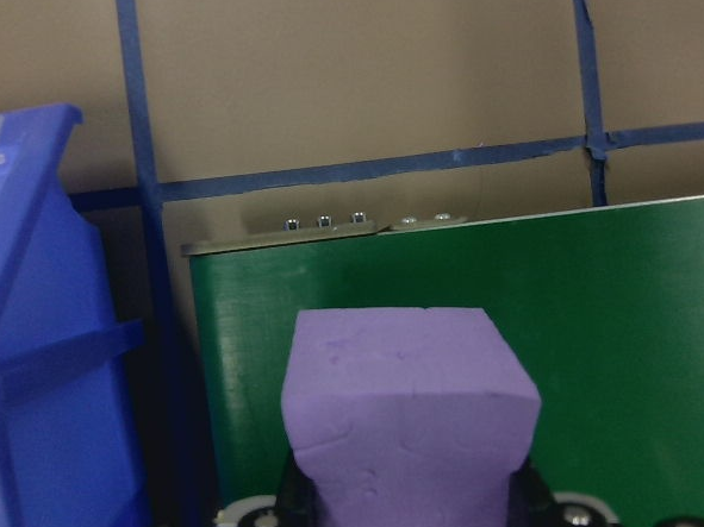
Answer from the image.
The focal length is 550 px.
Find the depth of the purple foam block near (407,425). 12.6 cm
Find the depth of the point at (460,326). 15.2 cm
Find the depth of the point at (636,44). 28.4 cm
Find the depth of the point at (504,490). 12.9 cm
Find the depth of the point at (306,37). 28.2 cm
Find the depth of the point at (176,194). 28.3 cm
